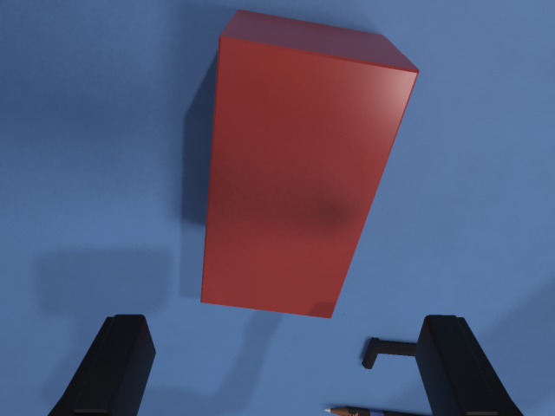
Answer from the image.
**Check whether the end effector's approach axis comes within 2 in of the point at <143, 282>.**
No.

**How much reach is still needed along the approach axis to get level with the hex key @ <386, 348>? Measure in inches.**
3.9 in.

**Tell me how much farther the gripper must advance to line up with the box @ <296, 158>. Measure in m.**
0.051 m.

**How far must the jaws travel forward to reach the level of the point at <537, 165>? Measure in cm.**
10.7 cm.

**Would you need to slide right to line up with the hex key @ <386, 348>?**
Yes.

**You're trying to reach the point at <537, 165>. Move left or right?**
Right.

